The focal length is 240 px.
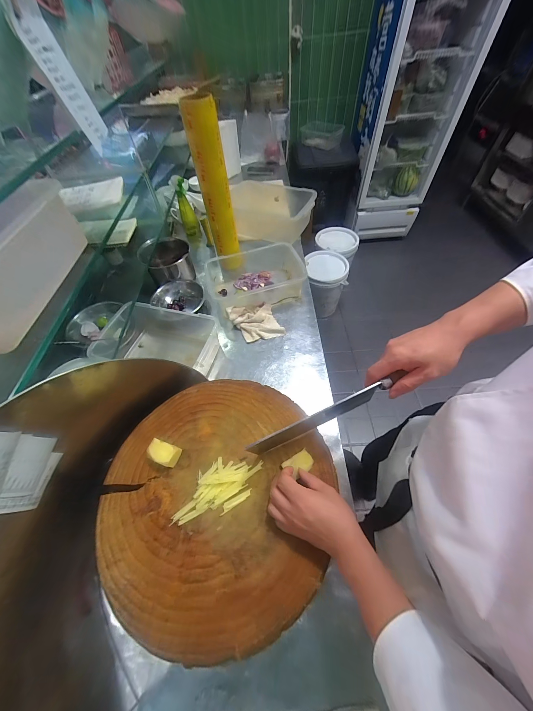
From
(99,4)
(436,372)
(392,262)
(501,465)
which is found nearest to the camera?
(501,465)

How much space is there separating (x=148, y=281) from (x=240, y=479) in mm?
768

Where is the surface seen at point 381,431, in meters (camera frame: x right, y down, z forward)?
(0.610, 0.402, 1.275)

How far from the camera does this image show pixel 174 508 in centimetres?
41.1

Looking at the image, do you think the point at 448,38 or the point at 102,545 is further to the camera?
the point at 448,38

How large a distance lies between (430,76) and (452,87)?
0.176 meters

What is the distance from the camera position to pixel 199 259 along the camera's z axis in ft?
3.208

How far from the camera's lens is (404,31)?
1.276 m

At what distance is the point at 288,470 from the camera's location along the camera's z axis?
0.397 meters

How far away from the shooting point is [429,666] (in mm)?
224

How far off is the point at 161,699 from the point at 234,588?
0.718ft

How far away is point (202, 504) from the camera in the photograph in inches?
16.06

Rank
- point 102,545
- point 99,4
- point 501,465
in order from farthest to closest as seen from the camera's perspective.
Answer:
point 99,4, point 102,545, point 501,465

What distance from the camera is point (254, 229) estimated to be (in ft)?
3.200

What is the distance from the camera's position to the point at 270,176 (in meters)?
1.379

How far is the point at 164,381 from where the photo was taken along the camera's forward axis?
54.2 centimetres

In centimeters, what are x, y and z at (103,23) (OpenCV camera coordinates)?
(-44.1, -89.9, 64.6)

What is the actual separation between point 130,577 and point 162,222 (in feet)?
3.269

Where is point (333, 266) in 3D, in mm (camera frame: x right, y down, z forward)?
(419, -561, 1509)

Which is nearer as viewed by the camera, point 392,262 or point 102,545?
point 102,545

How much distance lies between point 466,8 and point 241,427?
2.098m

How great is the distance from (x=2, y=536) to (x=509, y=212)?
9.272ft

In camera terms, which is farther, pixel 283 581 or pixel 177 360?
pixel 177 360
